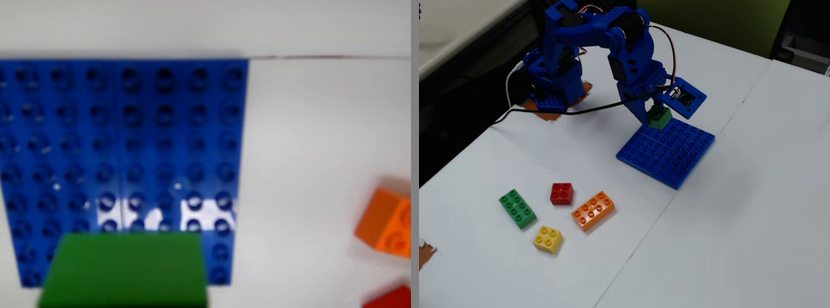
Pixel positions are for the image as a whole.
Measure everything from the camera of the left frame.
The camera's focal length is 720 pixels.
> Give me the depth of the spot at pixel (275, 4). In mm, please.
roughly 320 mm
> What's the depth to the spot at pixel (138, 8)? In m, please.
roughly 0.316 m
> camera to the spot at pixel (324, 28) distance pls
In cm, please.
roughly 32.7 cm
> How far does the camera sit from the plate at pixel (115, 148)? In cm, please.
roughly 32.6 cm
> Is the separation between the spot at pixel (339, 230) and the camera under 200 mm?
no
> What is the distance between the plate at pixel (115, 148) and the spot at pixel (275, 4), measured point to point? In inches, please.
roughly 3.8 in
